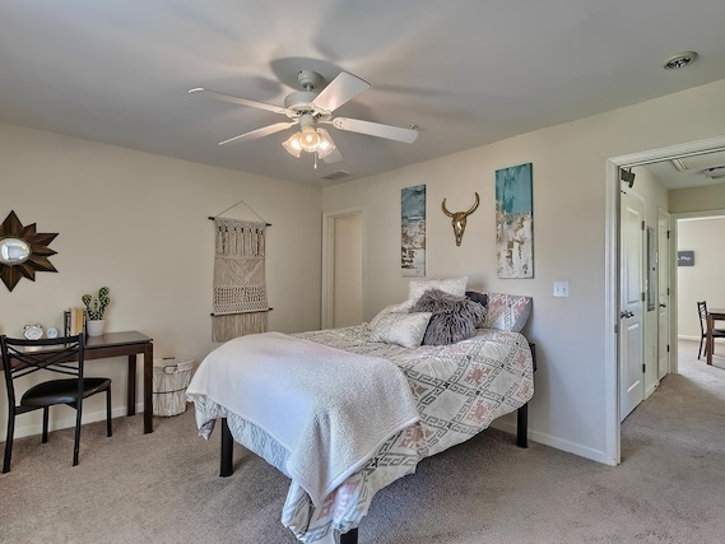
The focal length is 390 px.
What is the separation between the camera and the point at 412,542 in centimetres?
185

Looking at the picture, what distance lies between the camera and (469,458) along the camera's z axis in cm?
271

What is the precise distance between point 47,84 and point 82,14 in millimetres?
945

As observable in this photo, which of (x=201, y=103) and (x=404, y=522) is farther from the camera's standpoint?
(x=201, y=103)

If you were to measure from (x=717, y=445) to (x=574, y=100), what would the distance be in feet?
9.05

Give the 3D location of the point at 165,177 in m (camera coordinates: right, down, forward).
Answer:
(-1.88, -0.90, 3.83)

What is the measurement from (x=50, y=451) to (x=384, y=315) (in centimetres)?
256

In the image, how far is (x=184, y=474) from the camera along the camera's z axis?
2520 millimetres

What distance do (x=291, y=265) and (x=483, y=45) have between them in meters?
3.37

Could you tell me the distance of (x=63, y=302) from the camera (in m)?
3.33

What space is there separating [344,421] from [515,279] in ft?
6.92

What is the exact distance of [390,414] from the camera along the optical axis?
1.78 m

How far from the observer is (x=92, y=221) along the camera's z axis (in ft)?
11.4

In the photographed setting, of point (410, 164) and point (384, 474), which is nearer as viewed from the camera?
point (384, 474)

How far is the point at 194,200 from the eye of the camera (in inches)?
158

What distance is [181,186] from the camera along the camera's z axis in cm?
393

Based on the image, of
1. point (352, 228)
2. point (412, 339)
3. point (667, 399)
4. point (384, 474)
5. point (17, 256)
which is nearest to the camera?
point (384, 474)

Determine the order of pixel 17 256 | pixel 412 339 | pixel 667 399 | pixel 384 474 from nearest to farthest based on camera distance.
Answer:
pixel 384 474
pixel 412 339
pixel 17 256
pixel 667 399

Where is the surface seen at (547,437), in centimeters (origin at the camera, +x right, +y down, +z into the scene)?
(141, 126, 294)

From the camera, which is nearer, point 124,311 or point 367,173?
point 124,311

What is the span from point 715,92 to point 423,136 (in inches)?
71.5

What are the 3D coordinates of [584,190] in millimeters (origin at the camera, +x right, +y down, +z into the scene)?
(1594, -585, 2772)

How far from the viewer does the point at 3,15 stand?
1.78 metres
